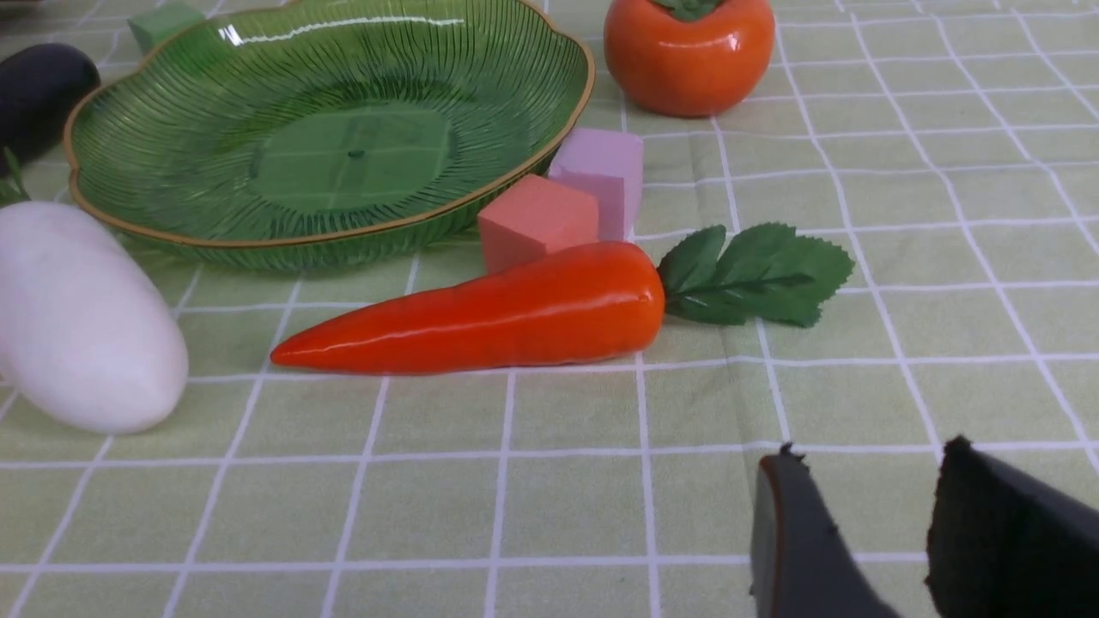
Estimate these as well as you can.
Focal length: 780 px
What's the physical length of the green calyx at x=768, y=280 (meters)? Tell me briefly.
A ruler laid along the green calyx at x=768, y=280 would read about 0.066 m.
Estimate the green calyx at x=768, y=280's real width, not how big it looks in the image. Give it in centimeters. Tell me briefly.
From the image, the width of the green calyx at x=768, y=280 is estimated at 3.3 cm.
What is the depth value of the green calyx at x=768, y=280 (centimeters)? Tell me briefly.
The distance between the lens and the green calyx at x=768, y=280 is 26.7 cm.
